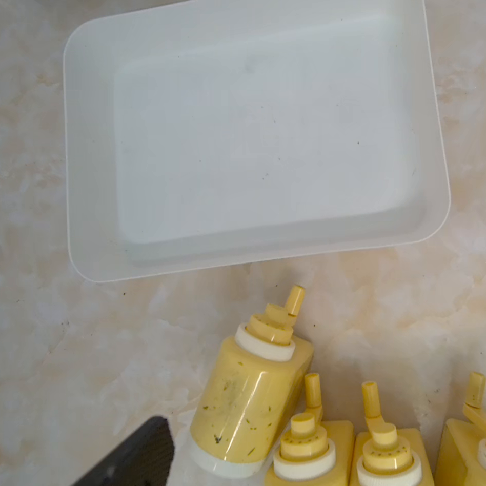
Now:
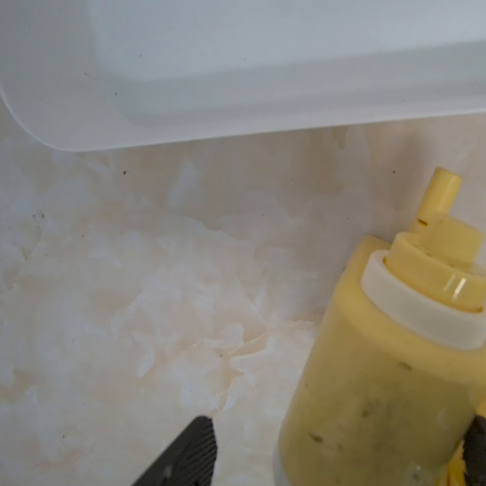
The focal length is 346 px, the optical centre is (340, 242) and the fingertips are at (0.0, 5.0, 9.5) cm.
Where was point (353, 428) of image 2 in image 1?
[220, 396]
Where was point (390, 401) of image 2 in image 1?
[234, 380]
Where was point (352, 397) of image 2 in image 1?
[219, 381]
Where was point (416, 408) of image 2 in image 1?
[245, 383]
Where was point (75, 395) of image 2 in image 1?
[63, 456]
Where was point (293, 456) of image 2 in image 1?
[192, 422]
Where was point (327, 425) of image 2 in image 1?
[210, 399]
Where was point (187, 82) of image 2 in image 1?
[166, 243]
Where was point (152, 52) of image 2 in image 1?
[149, 227]
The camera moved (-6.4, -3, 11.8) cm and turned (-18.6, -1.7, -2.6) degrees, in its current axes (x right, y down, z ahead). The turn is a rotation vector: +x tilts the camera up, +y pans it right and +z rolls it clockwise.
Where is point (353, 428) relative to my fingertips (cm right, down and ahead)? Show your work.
Match in image 1: (220, 396)
Lens distortion: small
Corrected for the turn = (220, 396) rotated by (18.6, 1.7, 2.6) degrees = (237, 269)
Disparity in y = 269 - 428 = -159 px
Pixels from centre = 269 - 242 = 27 px
Depth = (focal length * move down - pixels from centre * move ahead) / disparity = (346 * (-3) - 27 * 11.8) / (-159) = (-1038 - 318.6) / (-159) = -1356.6 / (-159) = 8.5 cm
Right of the camera ≈ 0.3 cm
Down from the camera ≈ 4.3 cm
Offset = (right, down, depth) - fingertips = (0.3, 4.3, 8.5) - (0.0, 5.0, 9.5) = (0.3, -0.7, -1.0) cm
Between the fingers? maybe
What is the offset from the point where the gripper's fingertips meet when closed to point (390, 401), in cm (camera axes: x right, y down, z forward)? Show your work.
Match in image 1: (234, 380)
Lens distortion: small
Corrected for the turn = (234, 380) rotated by (18.6, 1.7, 2.6) degrees = (249, 256)
Disparity in y = 256 - 401 = -145 px
Pixels from centre = 256 - 242 = 14 px
Depth = (focal length * move down - pixels from centre * move ahead) / disparity = (346 * (-3) - 14 * 11.8) / (-145) = (-1038 - 165.2) / (-145) = -1203.2 / (-145) = 8.3 cm
Right of the camera ≈ 1.2 cm
Down from the camera ≈ 3.6 cm
Offset = (right, down, depth) - fingertips = (1.2, 3.6, 8.3) - (0.0, 5.0, 9.5) = (1.2, -1.4, -1.2) cm
Between the fingers? no
